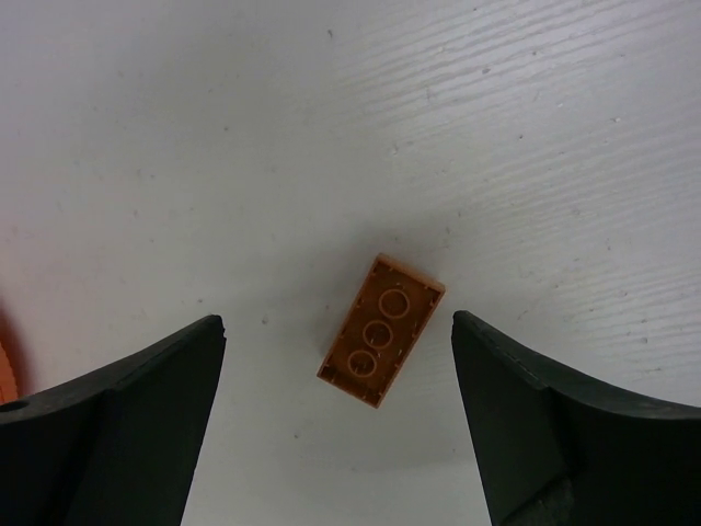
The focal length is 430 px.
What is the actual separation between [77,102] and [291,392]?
0.173 meters

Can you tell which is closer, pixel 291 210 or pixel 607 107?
pixel 607 107

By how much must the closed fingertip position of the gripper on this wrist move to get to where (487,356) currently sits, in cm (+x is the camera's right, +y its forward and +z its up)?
(3.9, -4.2, -0.3)

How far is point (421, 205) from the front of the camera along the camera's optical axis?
182mm

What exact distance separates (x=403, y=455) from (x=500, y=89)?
6.71 inches

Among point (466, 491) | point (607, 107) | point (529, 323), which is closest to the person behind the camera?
point (607, 107)

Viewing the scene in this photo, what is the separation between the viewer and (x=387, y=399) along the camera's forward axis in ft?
0.677

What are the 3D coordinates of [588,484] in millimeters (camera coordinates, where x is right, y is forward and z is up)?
(35, 64, -33)

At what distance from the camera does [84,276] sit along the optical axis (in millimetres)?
226

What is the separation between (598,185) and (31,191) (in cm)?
26.6

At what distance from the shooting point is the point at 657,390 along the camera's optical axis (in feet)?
0.591

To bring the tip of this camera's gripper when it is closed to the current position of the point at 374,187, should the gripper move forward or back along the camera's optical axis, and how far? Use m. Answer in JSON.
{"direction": "forward", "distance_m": 0.035}

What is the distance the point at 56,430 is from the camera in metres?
0.065

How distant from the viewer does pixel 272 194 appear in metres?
0.194

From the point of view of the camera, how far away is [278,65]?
18.0cm

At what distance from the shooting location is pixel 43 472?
6.2cm

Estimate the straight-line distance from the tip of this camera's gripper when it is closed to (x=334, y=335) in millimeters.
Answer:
56

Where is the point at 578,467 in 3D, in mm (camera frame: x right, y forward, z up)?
(35, 65, -31)

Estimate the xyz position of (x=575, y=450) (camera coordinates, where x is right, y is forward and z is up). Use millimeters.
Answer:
(35, 66, -29)

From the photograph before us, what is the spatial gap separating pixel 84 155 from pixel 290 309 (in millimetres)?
126

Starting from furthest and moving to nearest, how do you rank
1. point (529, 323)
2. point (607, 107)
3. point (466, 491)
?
1. point (466, 491)
2. point (529, 323)
3. point (607, 107)

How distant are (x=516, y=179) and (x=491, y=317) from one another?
0.194 feet

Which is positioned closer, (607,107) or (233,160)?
(607,107)

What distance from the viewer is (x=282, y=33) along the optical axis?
17.7 centimetres

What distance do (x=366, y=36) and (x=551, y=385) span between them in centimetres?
14.8

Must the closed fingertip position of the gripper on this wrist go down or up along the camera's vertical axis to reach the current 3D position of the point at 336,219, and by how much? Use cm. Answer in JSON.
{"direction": "up", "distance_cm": 4.0}

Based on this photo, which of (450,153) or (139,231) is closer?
(450,153)
